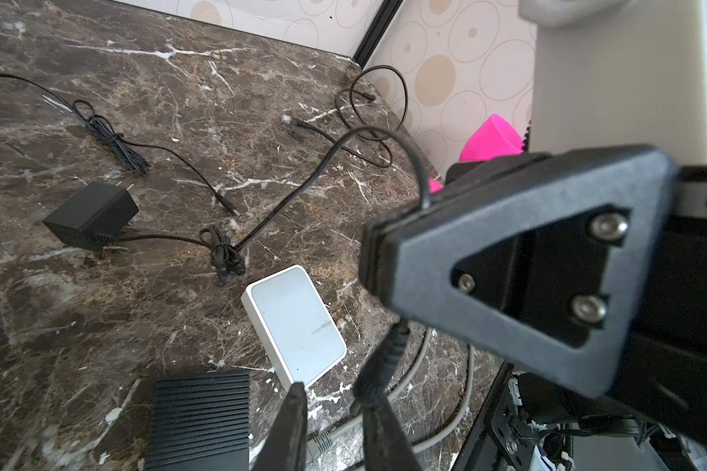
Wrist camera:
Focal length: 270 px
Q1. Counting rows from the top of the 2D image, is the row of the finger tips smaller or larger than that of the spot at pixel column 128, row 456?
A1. Smaller.

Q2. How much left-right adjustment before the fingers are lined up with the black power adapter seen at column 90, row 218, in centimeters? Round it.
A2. Left 19 cm.

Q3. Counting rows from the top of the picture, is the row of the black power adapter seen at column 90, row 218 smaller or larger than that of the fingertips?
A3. Smaller.

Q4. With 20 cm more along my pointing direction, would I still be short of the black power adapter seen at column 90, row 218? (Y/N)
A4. N.

